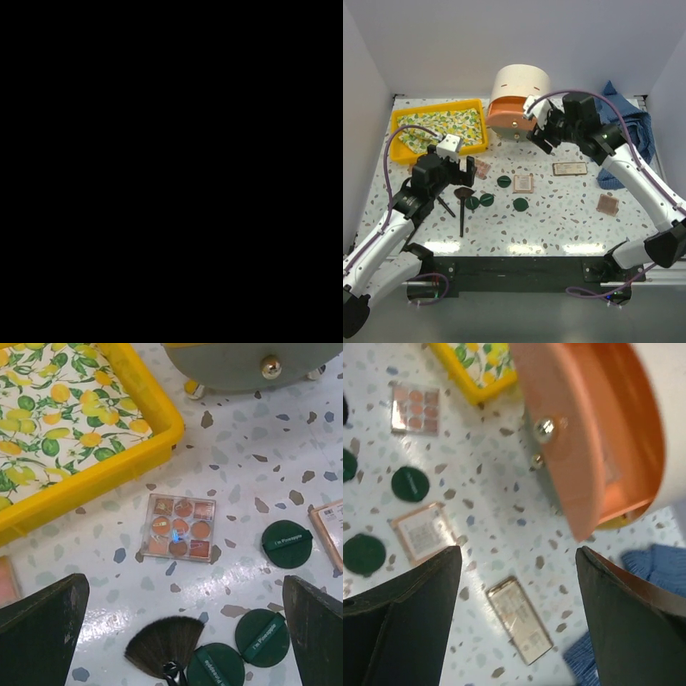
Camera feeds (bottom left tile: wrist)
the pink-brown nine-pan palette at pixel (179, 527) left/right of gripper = left
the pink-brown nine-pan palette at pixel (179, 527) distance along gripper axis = 15 cm
